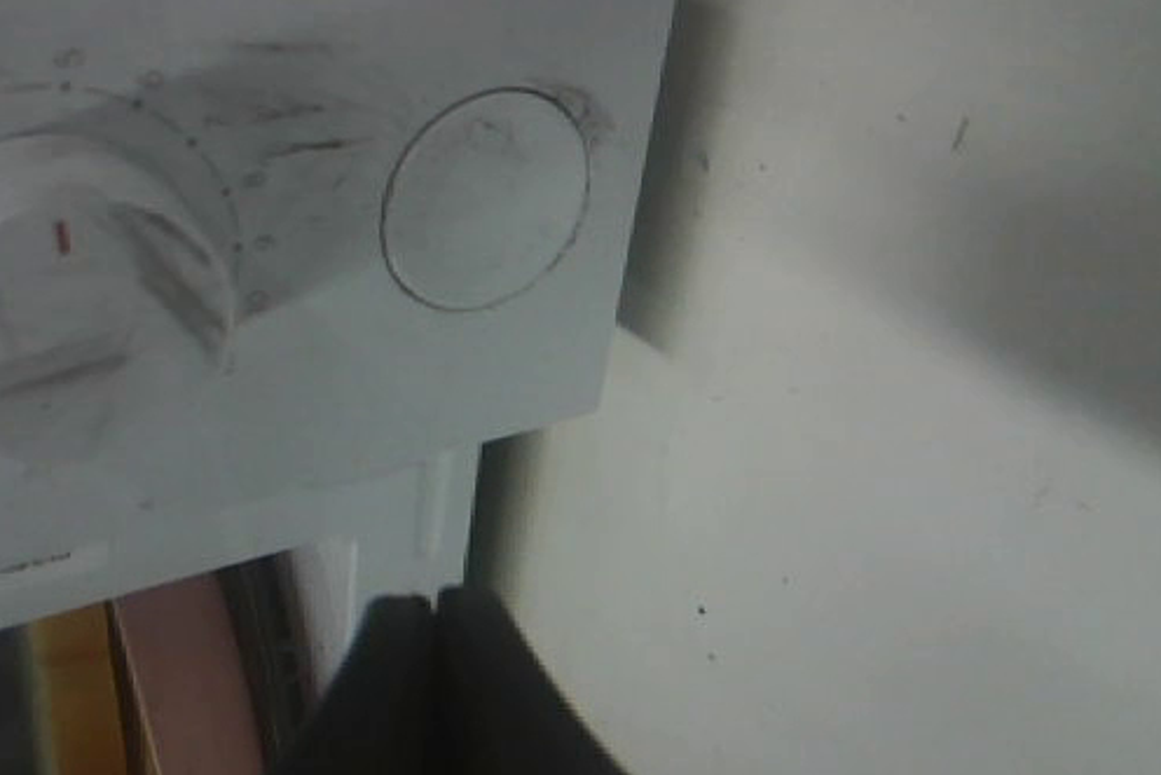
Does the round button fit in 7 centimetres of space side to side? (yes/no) Yes
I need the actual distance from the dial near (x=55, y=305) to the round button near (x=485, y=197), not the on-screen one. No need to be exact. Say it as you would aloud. Seven centimetres
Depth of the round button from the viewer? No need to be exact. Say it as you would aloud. Seventeen centimetres
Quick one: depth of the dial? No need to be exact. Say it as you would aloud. Thirteen centimetres
